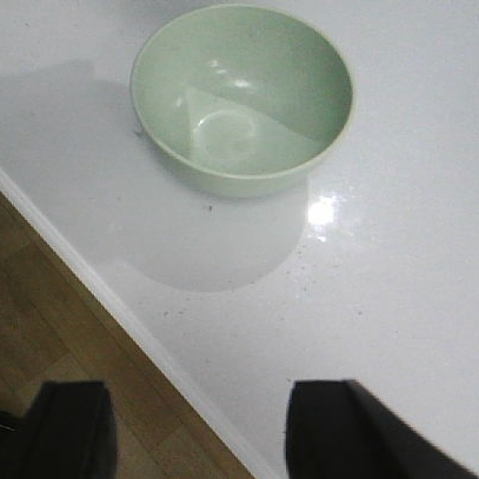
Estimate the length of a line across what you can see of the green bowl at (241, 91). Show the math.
True size ≈ 12.9 cm
Edges: (160, 29), (316, 159)
Size in pixels = √((316 − 160)² + (159 − 29)²) = 203 px
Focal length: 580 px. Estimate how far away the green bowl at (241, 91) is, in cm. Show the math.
Distance from the camera = focal length × true size / size in pixels = 580 × 12.9 / 203 = 36.9 cm
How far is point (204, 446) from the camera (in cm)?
106.8
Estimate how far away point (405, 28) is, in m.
0.453
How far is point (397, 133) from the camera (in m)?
0.410
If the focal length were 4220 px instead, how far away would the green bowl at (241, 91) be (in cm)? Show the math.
Distance from the camera = focal length × true size / size in pixels = 4220 × 12.9 / 203 = 268.2 cm
